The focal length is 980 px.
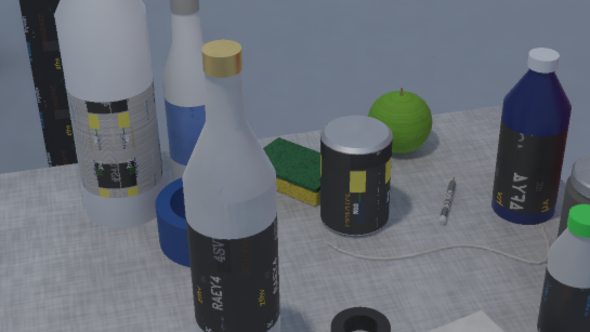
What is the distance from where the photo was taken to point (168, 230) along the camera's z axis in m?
0.99

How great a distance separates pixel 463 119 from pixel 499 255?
0.28 metres

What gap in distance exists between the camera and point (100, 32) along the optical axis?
0.93 m

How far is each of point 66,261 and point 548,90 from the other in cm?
51.8

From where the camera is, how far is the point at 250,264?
0.81 m

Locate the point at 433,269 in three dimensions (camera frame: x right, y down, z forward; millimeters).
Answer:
(140, 105, 987)

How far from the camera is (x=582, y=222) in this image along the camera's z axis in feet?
2.66

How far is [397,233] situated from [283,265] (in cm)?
13.2

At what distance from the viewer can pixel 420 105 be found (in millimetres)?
1140

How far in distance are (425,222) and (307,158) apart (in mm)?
158

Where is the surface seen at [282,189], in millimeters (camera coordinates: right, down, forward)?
(-15, 27, 1101)

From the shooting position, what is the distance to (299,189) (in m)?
1.08

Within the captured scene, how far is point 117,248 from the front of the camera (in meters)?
1.02

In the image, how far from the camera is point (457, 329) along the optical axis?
2.892 ft
